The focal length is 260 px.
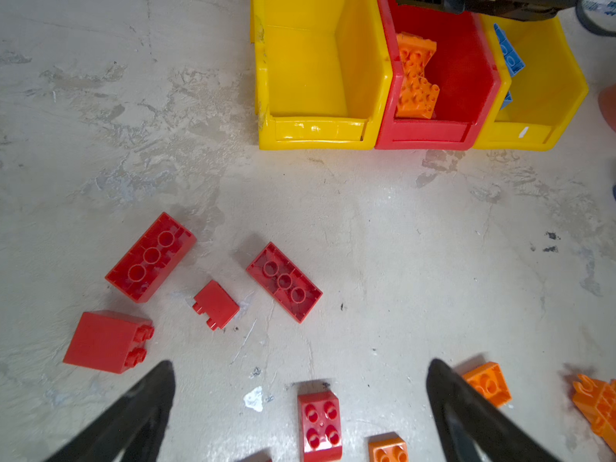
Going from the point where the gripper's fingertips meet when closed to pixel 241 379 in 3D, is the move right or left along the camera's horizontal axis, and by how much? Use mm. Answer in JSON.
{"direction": "left", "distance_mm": 53}

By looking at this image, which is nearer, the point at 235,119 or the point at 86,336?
the point at 86,336

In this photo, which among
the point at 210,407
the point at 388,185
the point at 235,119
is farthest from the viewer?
the point at 388,185

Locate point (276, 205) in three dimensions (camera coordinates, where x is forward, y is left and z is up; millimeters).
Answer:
(262, 33, 24)

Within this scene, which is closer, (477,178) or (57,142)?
(57,142)

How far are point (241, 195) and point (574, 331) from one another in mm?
404

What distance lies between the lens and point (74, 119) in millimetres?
236

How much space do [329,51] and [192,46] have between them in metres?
0.159

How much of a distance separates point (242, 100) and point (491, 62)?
0.853 ft

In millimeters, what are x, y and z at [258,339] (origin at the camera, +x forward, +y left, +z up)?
(232, 45, -90)

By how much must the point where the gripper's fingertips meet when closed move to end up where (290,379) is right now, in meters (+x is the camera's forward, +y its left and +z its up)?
(0.136, 0.012, -0.074)

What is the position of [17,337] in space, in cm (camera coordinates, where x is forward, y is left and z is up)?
(19.3, 22.3, -7.7)

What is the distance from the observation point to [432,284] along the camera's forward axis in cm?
28.3

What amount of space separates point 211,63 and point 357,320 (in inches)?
11.80

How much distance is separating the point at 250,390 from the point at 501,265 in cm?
30.1

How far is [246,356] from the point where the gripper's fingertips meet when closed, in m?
0.151

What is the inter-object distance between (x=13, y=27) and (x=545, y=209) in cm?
63.2

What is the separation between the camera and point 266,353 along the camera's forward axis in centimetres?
23.1

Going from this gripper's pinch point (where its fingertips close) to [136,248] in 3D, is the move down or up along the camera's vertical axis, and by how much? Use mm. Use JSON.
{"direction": "up", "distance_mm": 35}

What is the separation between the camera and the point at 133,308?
0.215 m

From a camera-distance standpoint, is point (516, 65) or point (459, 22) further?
point (516, 65)

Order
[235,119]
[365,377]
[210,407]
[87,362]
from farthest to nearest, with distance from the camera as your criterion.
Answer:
1. [235,119]
2. [365,377]
3. [210,407]
4. [87,362]

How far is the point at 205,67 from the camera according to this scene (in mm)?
277

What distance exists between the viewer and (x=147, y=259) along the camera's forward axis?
206 mm

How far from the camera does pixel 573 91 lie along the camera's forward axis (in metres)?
0.297

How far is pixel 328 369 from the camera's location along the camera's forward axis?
0.788 feet

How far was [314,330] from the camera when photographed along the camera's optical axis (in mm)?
245
